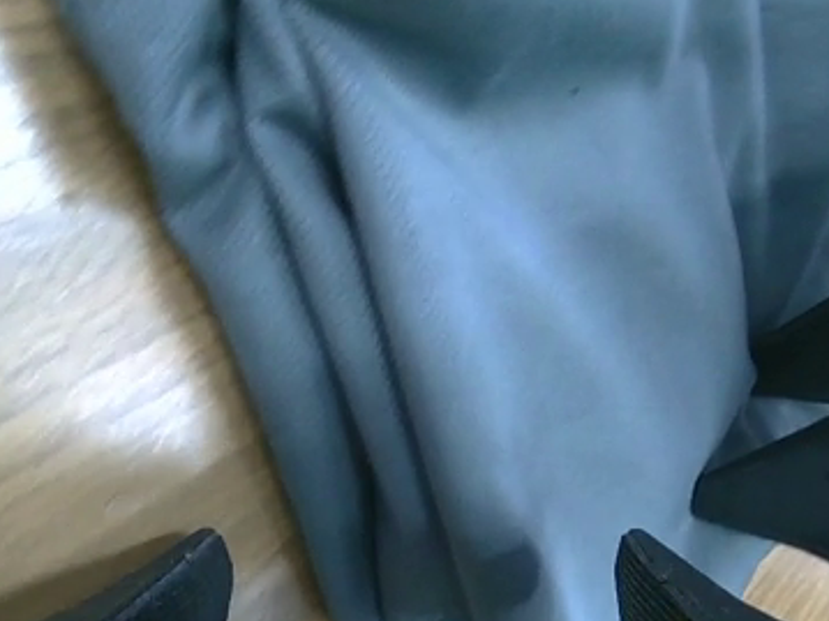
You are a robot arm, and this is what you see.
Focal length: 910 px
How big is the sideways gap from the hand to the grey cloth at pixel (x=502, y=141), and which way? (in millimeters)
Right: 15 millimeters.
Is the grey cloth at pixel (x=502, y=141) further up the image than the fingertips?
Yes.
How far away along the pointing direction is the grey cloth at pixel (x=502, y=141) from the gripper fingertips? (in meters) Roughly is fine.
0.07 meters.
